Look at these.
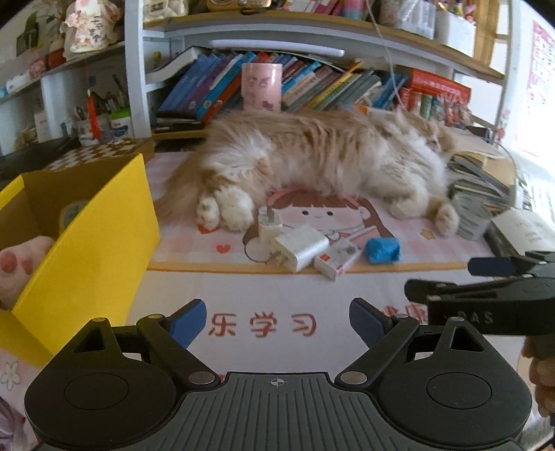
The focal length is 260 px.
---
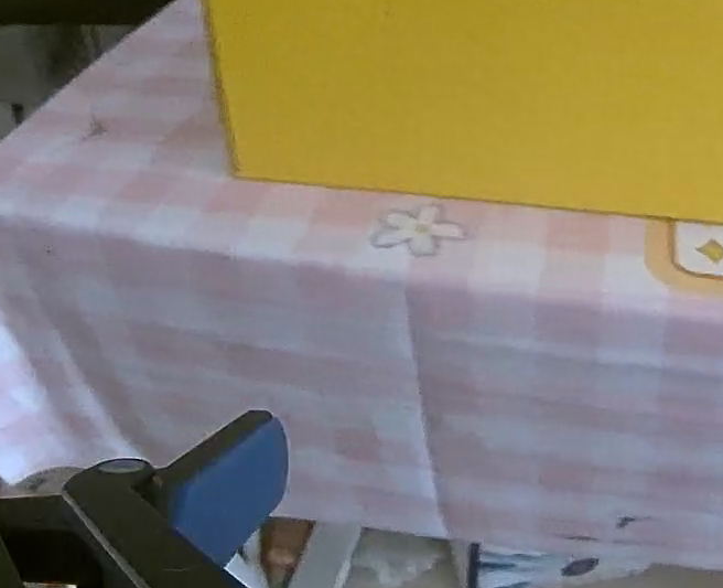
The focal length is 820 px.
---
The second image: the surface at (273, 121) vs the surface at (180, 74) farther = surface at (180, 74)
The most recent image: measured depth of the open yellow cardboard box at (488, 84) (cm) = 32.4
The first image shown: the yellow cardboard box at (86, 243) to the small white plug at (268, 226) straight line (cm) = 19.6
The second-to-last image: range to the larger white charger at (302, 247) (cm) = 27.3
